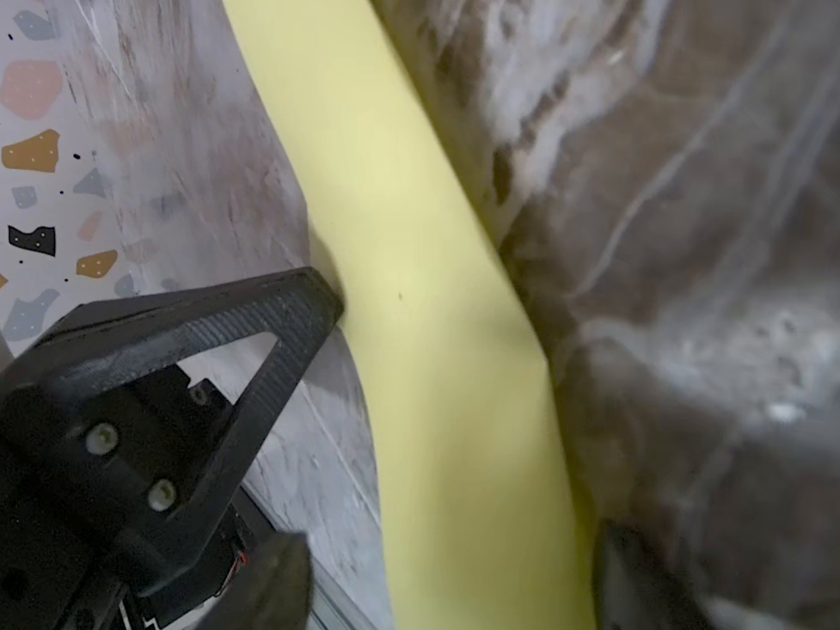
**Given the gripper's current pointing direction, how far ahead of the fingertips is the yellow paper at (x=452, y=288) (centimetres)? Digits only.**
2.7

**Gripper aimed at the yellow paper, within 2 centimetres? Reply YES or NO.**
NO

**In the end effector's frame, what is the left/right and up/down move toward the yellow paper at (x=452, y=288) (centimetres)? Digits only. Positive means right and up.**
(-0.1, 3.2)

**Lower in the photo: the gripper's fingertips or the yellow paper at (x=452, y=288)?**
the gripper's fingertips

